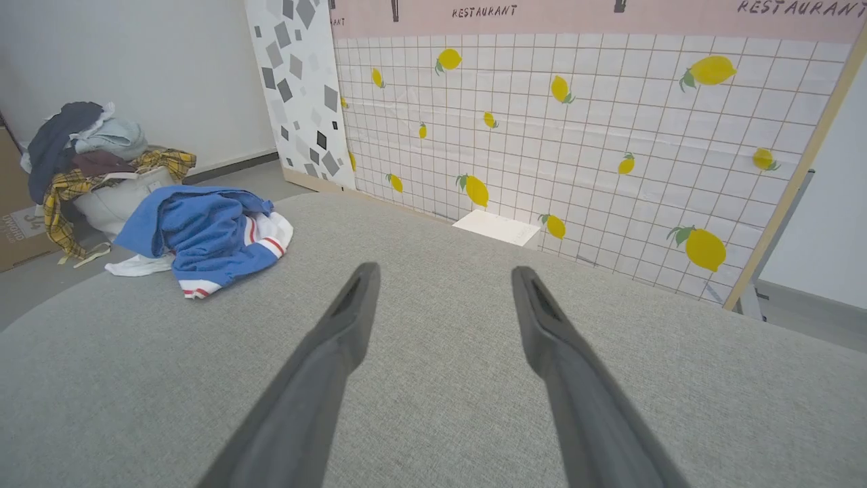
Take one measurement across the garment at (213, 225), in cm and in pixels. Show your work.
Actual size ≈ 13.4 cm
Opposite edges: (174, 277), (242, 190)
Apparent size = √((242 − 174)² + (277 − 190)²) = 110 px
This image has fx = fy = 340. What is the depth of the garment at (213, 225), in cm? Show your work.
Distance from the camera = focal length × actual size ÷ apparent size = 340 × 13.4 ÷ 110 = 41.4 cm
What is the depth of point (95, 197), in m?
1.11
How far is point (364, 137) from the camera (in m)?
1.23
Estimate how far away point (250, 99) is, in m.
1.79
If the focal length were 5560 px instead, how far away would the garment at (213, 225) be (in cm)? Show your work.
Distance from the camera = focal length × actual size ÷ apparent size = 5560 × 13.4 ÷ 110 = 677.3 cm
